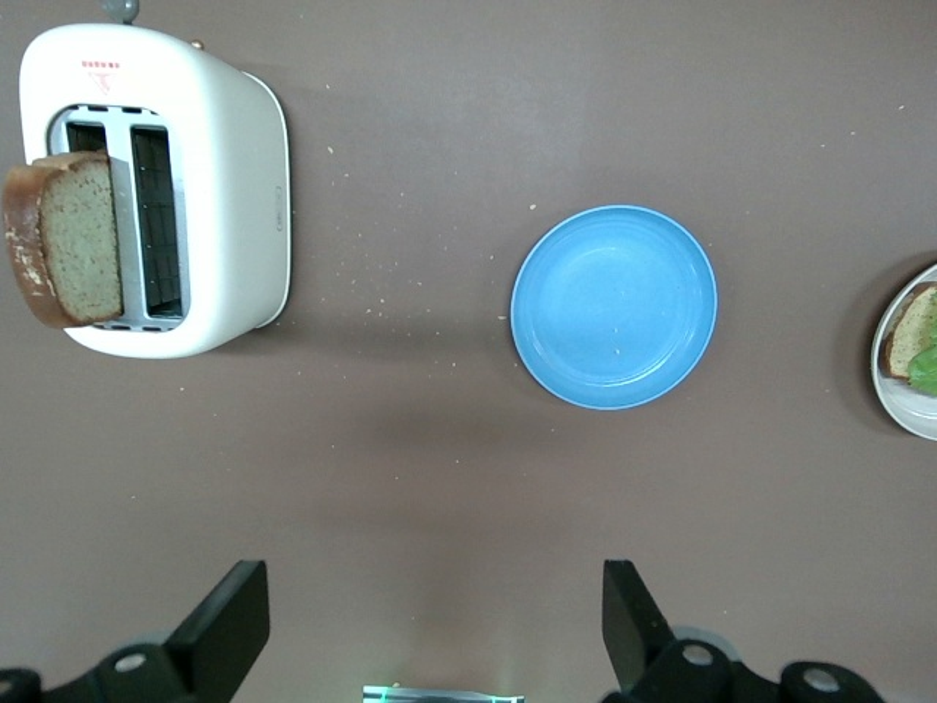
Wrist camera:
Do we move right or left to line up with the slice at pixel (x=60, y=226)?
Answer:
Left
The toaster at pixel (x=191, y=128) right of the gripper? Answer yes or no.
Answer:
No
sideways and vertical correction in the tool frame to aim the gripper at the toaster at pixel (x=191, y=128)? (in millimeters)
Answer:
Left: 177 mm, then up: 195 mm
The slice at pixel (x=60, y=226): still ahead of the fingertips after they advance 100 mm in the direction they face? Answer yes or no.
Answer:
Yes
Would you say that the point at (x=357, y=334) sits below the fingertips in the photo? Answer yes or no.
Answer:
No
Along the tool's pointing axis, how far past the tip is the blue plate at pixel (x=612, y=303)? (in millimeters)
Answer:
401 mm
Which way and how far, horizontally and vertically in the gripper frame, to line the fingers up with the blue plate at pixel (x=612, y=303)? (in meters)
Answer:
Right: 0.146 m, then up: 0.080 m
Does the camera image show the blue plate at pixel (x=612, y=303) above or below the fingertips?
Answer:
Above
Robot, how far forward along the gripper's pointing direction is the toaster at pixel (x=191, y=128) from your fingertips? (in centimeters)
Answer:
22.5 cm
